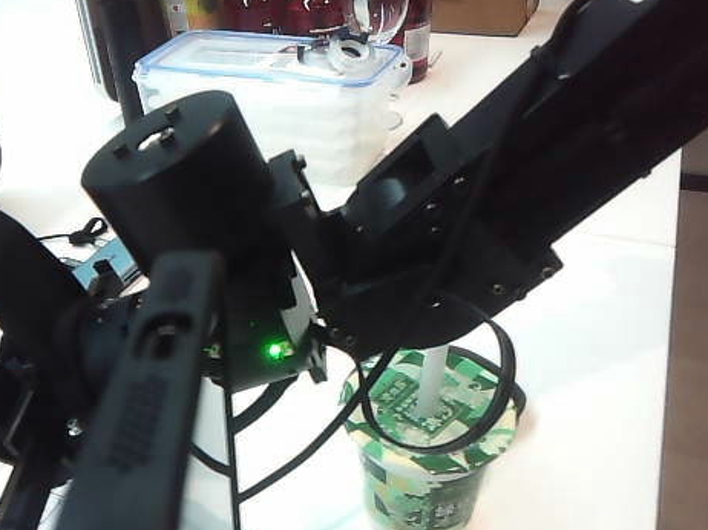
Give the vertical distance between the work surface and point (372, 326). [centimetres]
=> 20.0
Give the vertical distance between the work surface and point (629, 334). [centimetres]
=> 0.0
